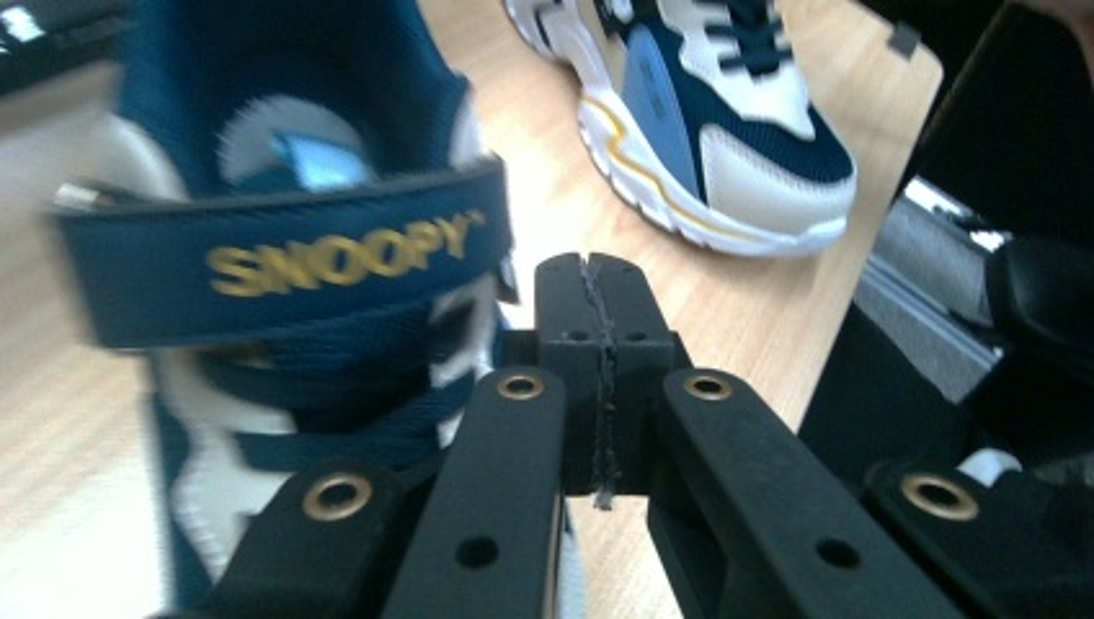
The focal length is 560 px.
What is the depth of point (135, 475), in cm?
14.1
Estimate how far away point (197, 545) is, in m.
0.087
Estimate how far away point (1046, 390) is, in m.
0.312
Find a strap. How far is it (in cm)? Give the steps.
Location: (225, 269)
Endpoints: (279, 195), (294, 326)
Size in the image = sqrt((294 - 279)^2 + (326 - 195)^2) = 132 px
True size: about 1.9 cm
Depth = focal length * true size / size in the image = 560 * 1.9 / 132 = 8.1 cm
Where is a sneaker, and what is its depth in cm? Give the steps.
Location: (718, 153)
Endpoints: (596, 164), (790, 51)
Size in the image = sqrt((790 - 596)^2 + (164 - 51)^2) = 225 px
True size: about 9.0 cm
Depth = focal length * true size / size in the image = 560 * 9.0 / 225 = 22.4 cm
